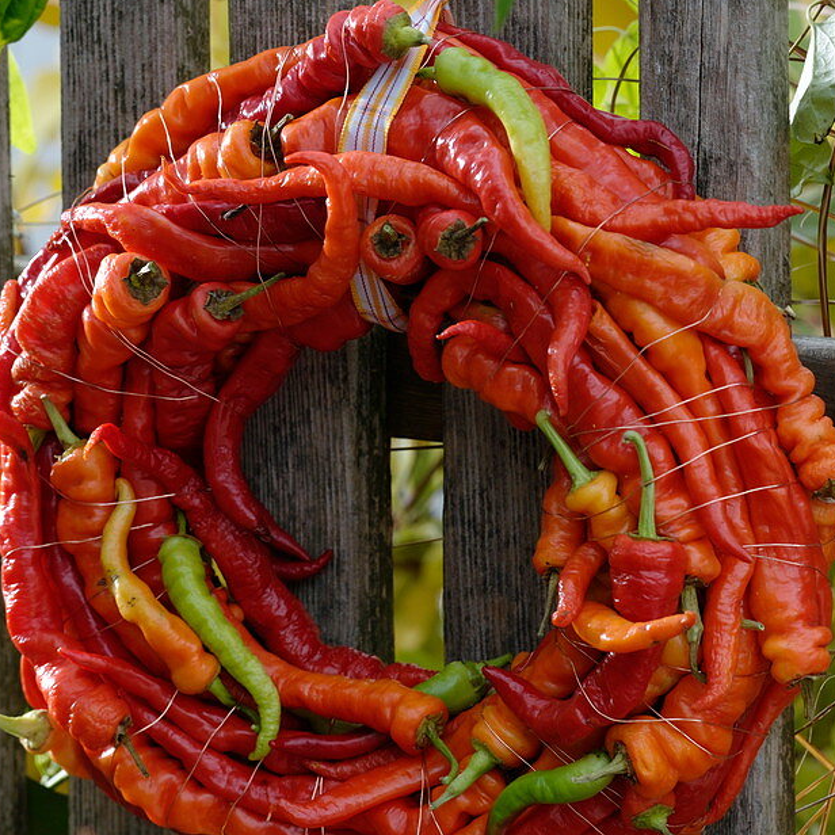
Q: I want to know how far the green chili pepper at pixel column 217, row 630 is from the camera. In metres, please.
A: 1.104 metres
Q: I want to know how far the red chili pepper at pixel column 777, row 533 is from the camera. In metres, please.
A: 1.023 metres
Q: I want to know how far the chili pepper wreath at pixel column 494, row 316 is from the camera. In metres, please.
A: 1.067 metres
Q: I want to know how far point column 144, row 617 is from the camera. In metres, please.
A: 1.093 metres
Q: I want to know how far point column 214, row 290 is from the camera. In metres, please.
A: 1.082 metres
